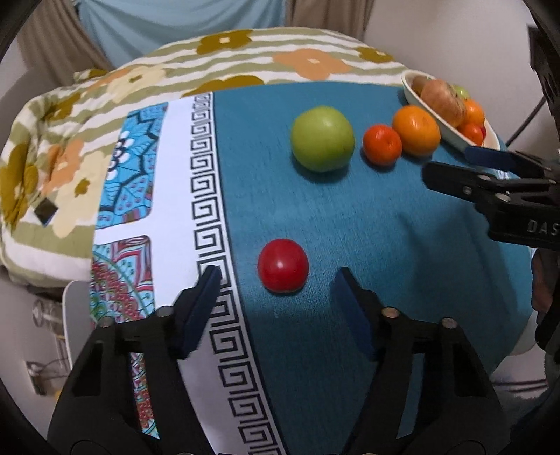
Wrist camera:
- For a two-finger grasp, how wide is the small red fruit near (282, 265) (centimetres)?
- approx. 3.1cm
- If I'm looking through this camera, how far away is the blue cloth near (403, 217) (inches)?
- approx. 6.5in
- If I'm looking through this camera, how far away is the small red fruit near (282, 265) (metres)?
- approx. 0.118m
